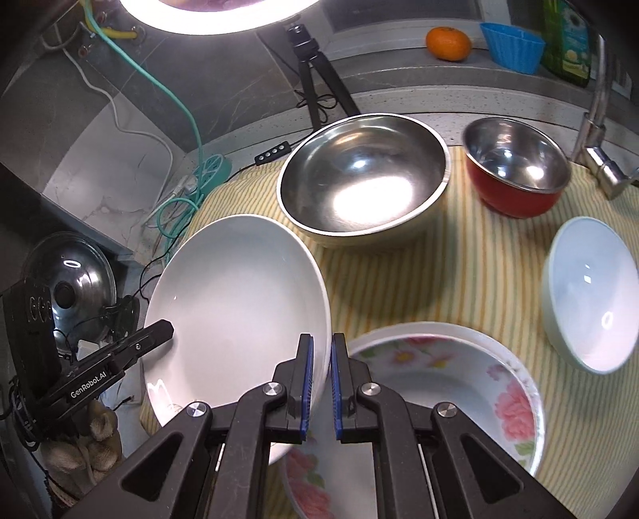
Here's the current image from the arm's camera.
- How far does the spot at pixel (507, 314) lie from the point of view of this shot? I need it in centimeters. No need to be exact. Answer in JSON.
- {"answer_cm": 15}
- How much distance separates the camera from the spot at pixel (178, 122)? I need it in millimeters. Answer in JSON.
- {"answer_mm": 415}
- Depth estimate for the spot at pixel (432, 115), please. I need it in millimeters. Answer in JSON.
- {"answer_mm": 305}
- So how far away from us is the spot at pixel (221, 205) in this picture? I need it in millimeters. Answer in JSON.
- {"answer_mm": 349}
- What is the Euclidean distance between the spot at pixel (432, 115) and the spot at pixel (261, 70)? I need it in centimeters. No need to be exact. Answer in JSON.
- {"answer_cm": 29}
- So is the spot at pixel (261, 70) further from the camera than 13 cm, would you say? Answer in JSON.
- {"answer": true}
